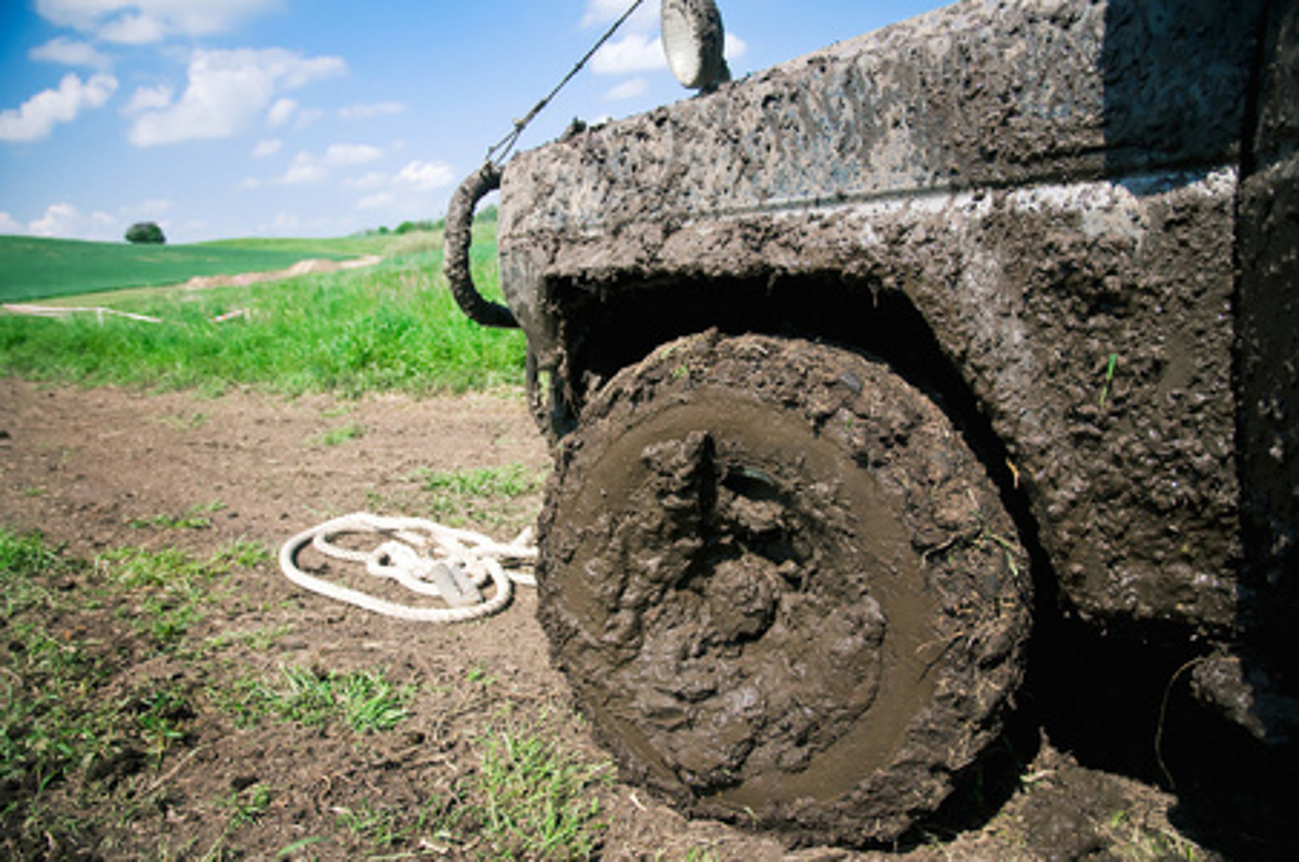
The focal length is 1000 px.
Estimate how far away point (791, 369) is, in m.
1.347
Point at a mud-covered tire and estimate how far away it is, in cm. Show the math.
Location: (783, 587)
Opposite edges: (627, 369), (938, 800)
Span in pixels = sqrt((938 - 627)^2 + (800 - 369)^2) = 531 px
Physical span: about 73.7 cm
Distance = focal length * physical span / span in pixels = 1000 * 73.7 / 531 = 138.8 cm
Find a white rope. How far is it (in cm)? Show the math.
Location: (418, 564)
Opposite edges: (280, 550), (535, 581)
Span in pixels = sqrt((535 - 280)^2 + (581 - 550)^2) = 257 px
Physical span: about 64.1 cm
Distance = focal length * physical span / span in pixels = 1000 * 64.1 / 257 = 249.4 cm
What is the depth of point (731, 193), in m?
1.378
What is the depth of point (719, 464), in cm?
142.2
